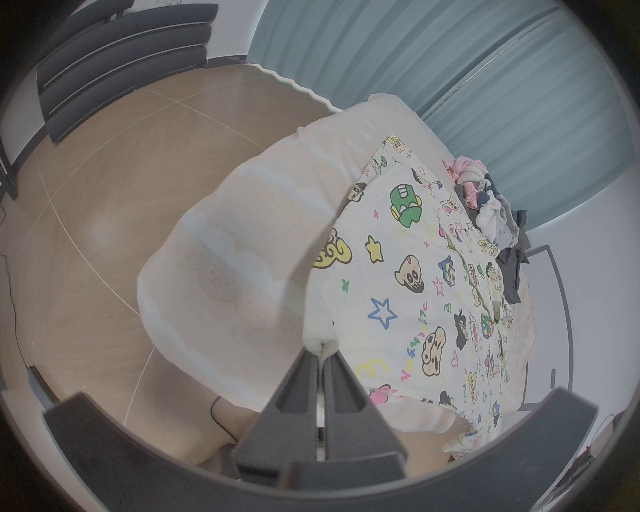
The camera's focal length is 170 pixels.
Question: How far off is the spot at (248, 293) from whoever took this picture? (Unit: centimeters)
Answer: 9.9 centimeters or so.

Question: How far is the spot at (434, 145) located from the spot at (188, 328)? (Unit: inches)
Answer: It's about 39.9 inches.

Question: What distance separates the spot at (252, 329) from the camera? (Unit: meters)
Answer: The spot at (252, 329) sits about 0.095 meters away.

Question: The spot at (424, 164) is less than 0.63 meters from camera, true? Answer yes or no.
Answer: Yes

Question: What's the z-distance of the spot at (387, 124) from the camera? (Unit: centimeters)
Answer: Around 37.8 centimeters.

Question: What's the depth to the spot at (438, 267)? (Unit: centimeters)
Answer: I'd say 18.5 centimeters.

